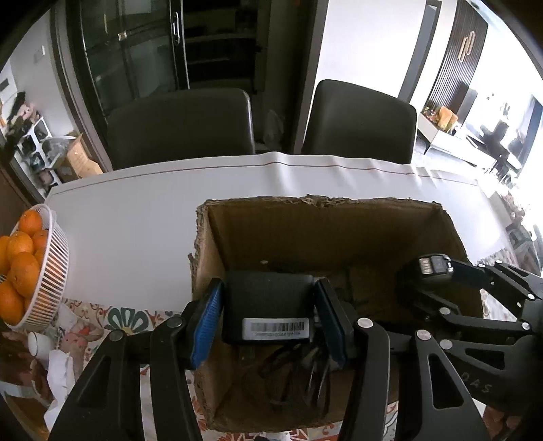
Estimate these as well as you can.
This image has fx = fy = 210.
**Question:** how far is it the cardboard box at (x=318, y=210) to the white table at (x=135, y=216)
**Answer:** roughly 12.3 in

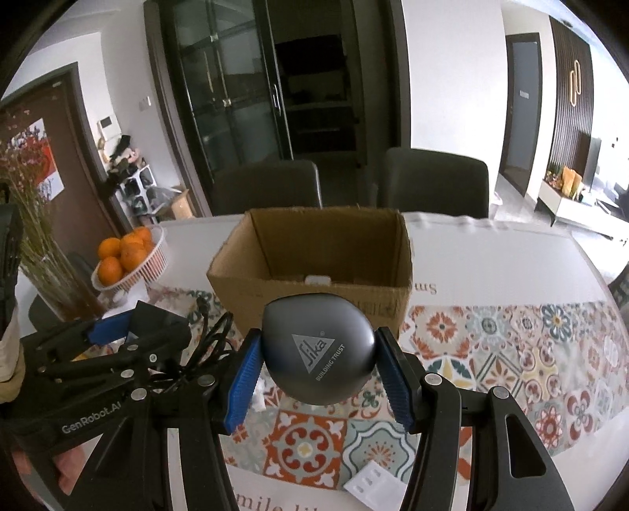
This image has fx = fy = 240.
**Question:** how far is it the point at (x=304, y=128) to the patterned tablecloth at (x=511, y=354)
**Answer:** roughly 128.1 in

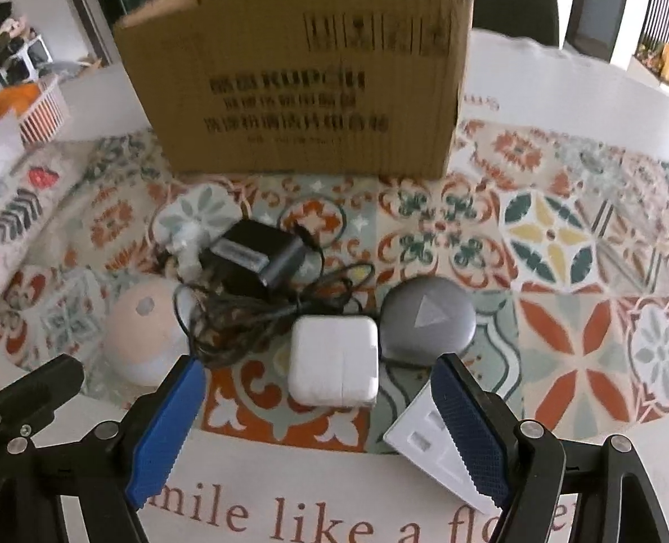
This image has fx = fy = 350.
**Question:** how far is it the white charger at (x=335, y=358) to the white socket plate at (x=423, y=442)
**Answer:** roughly 2.5 in

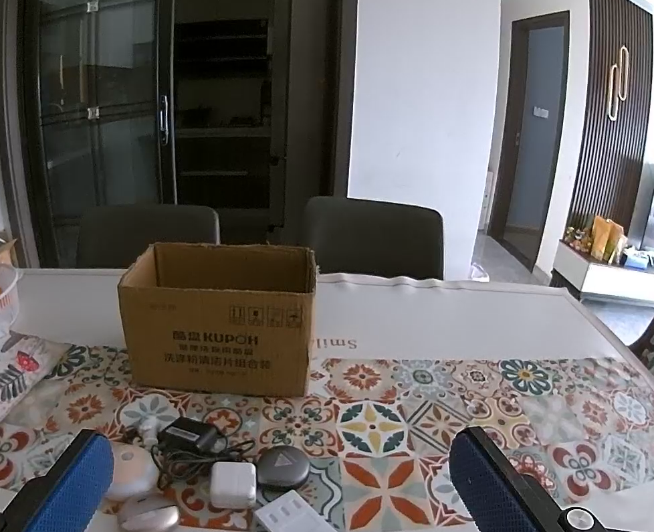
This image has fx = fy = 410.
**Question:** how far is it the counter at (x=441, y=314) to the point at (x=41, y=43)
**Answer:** roughly 77.0 in

